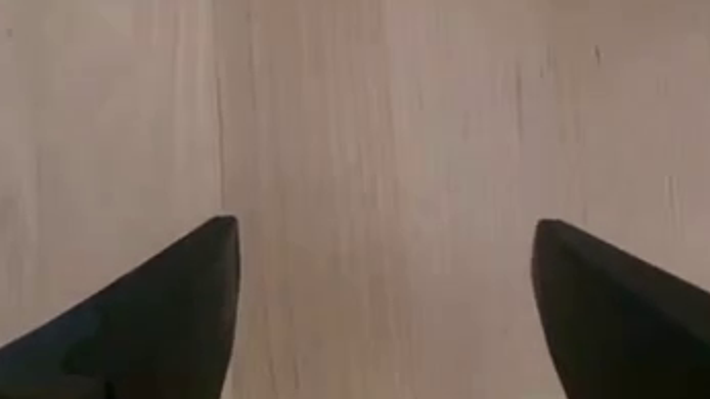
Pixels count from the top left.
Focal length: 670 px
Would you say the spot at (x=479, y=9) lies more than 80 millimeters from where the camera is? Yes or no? yes
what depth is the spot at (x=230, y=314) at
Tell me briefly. About 100 millimeters.
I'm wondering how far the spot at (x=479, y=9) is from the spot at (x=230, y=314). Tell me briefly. 126 millimeters or so.
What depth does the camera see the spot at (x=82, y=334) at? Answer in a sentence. I'd estimate 66 millimeters.
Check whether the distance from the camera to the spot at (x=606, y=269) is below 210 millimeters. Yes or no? yes
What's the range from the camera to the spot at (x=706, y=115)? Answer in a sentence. The spot at (x=706, y=115) sits about 191 millimeters away.
